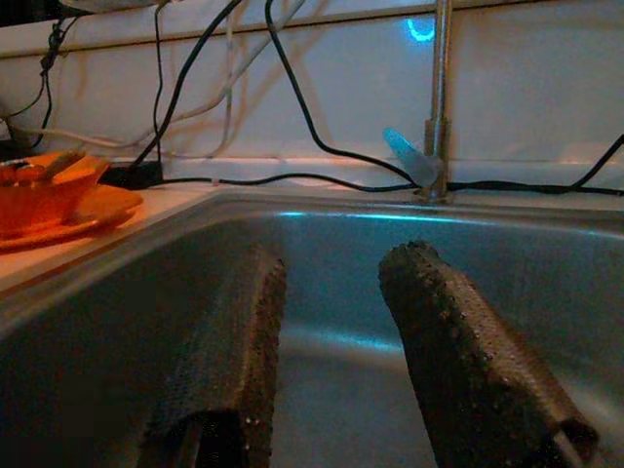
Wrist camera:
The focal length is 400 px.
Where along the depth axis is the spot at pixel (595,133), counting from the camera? 39.1 cm
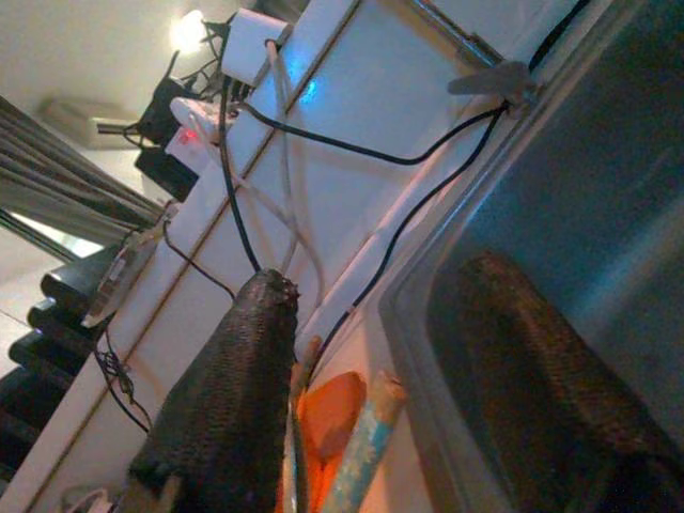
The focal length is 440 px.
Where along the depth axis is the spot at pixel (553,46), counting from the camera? 43.9 cm
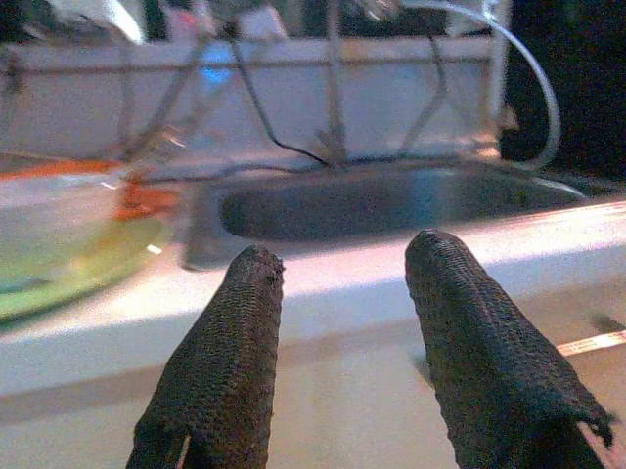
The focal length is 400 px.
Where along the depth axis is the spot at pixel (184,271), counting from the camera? 30.4 cm
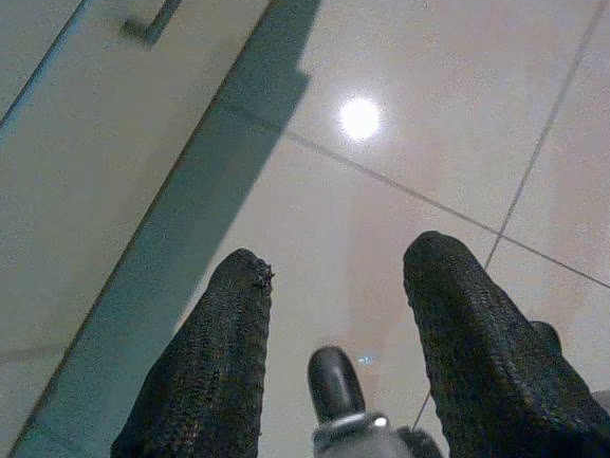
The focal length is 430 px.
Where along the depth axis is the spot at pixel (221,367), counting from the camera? 6.5 cm
